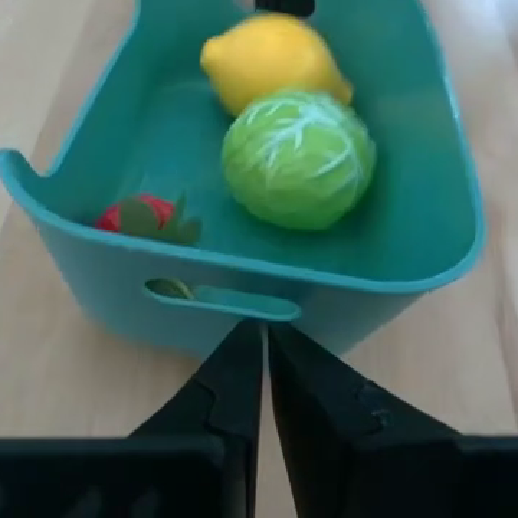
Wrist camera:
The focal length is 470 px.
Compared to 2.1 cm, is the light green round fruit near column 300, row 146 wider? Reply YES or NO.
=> YES.
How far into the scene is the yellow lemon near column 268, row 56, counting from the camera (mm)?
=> 169 mm.
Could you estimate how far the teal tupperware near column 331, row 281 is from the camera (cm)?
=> 9.1 cm.
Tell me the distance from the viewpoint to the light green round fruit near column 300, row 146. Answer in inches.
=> 5.7 in.
